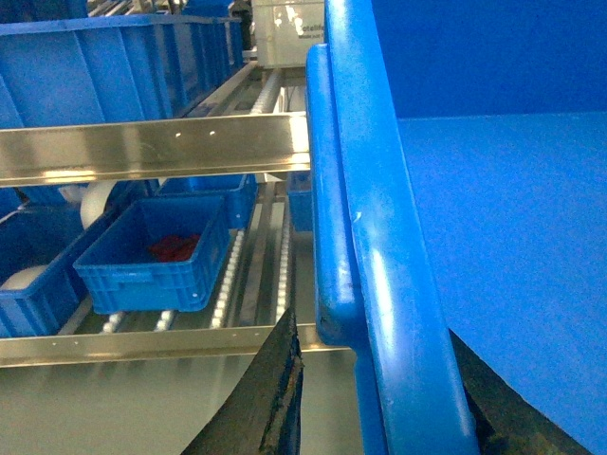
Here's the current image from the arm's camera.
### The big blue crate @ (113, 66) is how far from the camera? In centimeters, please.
59.7 cm

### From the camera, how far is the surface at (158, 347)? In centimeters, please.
100.1 cm

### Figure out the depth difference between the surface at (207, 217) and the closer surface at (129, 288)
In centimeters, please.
32.5 cm

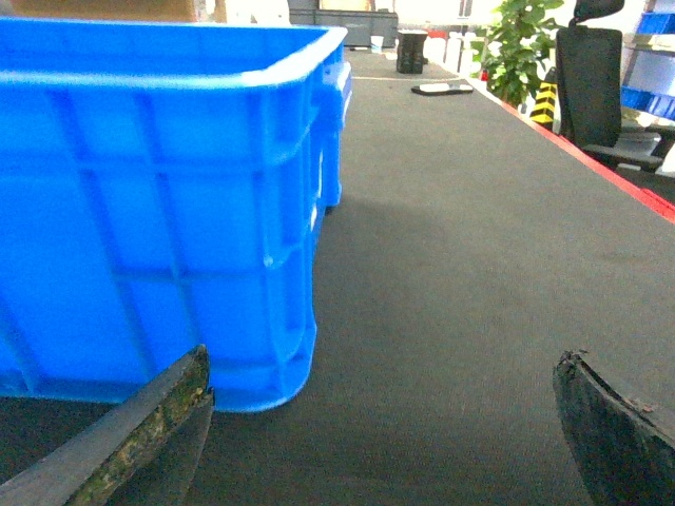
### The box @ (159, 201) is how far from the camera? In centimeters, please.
15.8 cm

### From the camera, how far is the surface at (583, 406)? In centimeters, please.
8.8 cm

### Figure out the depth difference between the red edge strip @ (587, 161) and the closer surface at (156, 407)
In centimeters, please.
59.2 cm

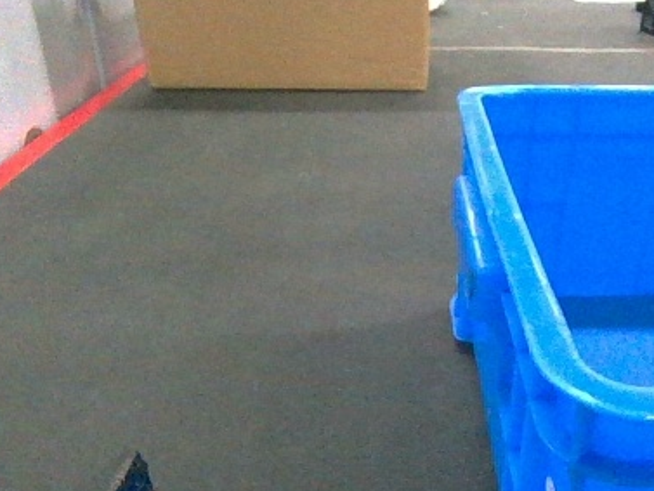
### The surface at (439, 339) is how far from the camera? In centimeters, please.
50.8 cm

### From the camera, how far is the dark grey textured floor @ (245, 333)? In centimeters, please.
53.3 cm

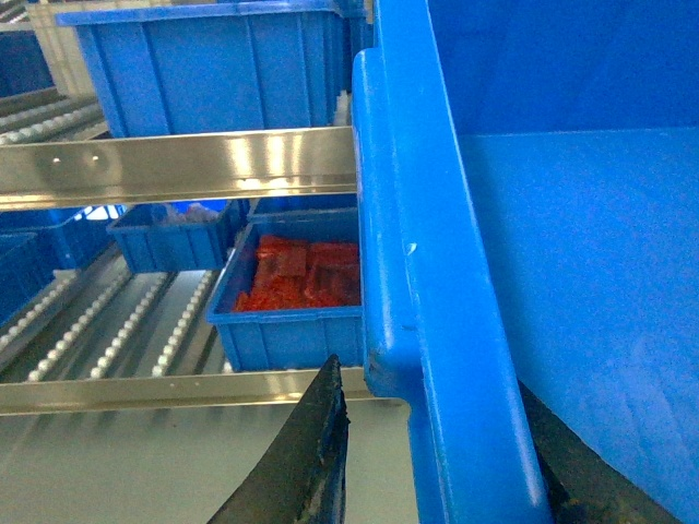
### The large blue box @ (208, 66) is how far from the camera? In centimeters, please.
56.6 cm

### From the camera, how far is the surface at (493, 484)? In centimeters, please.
6.4 cm

